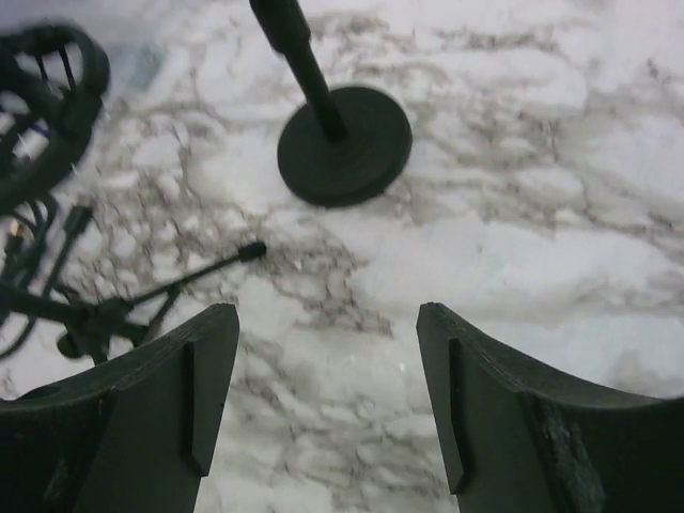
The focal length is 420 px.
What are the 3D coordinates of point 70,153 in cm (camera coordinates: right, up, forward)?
(-9.5, 3.6, 14.3)

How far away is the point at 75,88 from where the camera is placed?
0.148 m

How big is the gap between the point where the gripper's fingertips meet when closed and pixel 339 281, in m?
0.152

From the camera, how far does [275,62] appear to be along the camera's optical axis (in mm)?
400

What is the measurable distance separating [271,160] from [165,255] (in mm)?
122

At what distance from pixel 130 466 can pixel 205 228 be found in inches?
11.65

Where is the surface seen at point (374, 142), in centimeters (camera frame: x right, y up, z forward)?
(2.2, 8.7, 31.6)

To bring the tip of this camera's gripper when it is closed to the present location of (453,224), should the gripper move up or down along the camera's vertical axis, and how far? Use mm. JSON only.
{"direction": "up", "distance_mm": 43}

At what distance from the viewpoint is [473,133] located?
313 mm

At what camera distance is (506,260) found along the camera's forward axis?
10.75 inches

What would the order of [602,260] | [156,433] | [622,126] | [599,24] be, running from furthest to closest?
[599,24]
[622,126]
[602,260]
[156,433]

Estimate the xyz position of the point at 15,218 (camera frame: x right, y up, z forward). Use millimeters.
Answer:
(-338, 41, 425)

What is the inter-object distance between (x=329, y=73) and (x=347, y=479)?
325mm

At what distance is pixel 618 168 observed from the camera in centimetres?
27.3

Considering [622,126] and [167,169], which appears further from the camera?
[167,169]

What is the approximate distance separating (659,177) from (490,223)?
0.352 ft

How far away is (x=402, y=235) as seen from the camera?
30.0cm

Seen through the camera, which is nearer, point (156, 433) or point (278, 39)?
point (156, 433)

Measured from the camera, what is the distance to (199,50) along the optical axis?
43.9cm

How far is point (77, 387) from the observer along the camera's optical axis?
0.251 ft

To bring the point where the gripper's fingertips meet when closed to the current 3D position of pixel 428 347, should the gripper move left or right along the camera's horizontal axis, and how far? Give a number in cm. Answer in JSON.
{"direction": "right", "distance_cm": 3.3}

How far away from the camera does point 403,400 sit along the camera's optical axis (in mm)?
261

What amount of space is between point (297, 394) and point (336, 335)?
0.047 meters

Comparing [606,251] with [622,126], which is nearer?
[606,251]

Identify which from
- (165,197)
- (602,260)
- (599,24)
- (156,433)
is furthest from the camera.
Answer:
(165,197)

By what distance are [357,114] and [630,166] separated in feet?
0.631

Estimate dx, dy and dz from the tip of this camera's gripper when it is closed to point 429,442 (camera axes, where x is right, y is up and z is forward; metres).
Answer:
(0.056, -0.090, 0.100)
